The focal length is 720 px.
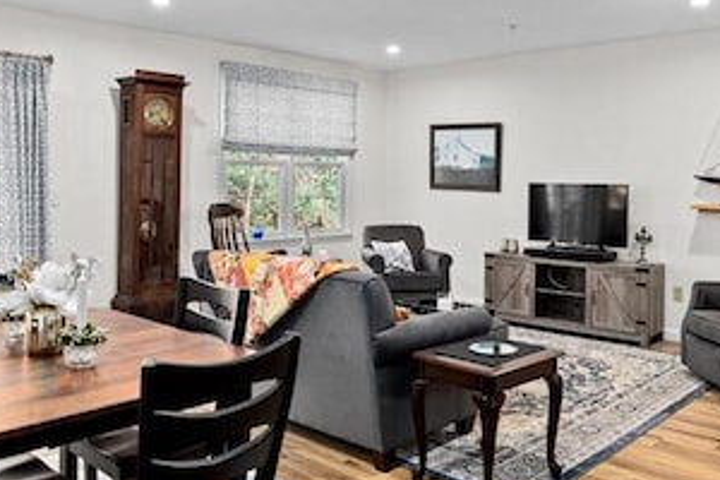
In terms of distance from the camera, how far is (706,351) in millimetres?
4830

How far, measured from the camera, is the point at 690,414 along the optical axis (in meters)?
4.38

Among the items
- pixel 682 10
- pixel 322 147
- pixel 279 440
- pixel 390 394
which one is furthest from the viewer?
pixel 322 147

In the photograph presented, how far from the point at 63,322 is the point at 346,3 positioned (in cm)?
343

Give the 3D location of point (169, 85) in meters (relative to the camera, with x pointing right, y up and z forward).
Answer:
(-1.52, 1.24, 5.63)

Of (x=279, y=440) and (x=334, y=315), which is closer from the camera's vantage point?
(x=279, y=440)

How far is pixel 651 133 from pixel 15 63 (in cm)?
521

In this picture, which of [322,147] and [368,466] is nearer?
[368,466]

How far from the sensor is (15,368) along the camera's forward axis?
7.14 feet

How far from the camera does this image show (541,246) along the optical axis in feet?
23.1

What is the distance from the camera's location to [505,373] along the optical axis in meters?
3.13

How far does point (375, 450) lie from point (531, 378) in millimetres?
796

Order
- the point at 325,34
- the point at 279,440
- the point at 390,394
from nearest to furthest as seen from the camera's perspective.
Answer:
1. the point at 279,440
2. the point at 390,394
3. the point at 325,34

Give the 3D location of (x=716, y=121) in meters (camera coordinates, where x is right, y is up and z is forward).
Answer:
(2.94, 1.00, 5.97)

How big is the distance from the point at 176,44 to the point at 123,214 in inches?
63.6

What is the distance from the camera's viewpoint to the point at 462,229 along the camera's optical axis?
7.77 m

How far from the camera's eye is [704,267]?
6109mm

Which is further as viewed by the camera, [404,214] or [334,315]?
[404,214]

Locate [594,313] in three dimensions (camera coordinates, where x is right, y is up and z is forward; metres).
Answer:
(1.98, -0.60, 6.25)

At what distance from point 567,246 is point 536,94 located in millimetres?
1535

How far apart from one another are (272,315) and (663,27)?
4.23 meters

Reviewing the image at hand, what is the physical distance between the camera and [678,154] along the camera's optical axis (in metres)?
6.20

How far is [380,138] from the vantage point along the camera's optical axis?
836 cm
